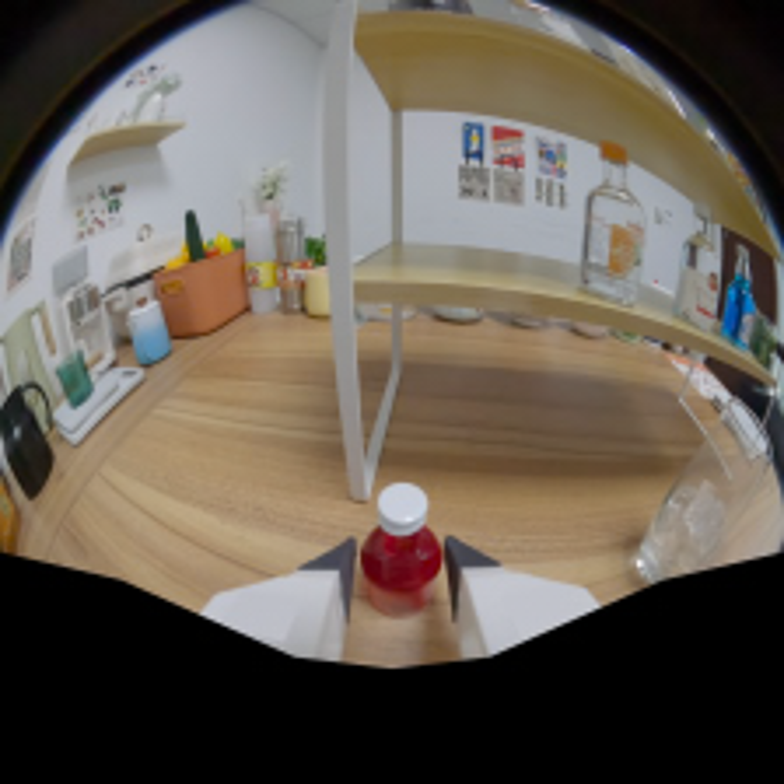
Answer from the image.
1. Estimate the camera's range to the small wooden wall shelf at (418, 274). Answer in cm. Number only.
14.3
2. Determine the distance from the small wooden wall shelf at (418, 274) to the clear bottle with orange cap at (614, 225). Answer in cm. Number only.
11.0
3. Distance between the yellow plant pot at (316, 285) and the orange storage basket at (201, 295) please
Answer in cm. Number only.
22.7
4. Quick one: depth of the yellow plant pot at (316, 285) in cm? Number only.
52.0
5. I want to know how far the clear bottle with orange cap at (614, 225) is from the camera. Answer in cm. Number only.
10.4
